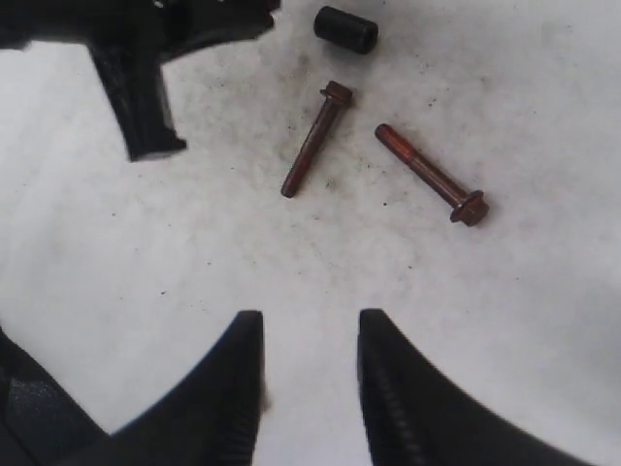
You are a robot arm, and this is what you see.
Prompt: What's the camera depth reading for the surface at (406,207) in meters?
Response: 0.261m

Prompt: Measure the straight-line distance from the surface at (132,194) to the surface at (137,89). Give it in meters.
Response: 0.185m

Prompt: Along the optical axis, what's the offset from the surface at (137,89) to the surface at (392,75) in meters?
Response: 0.074m

Prompt: The surface at (406,207) is how far from the surface at (60,319) in meters?
Response: 0.308m

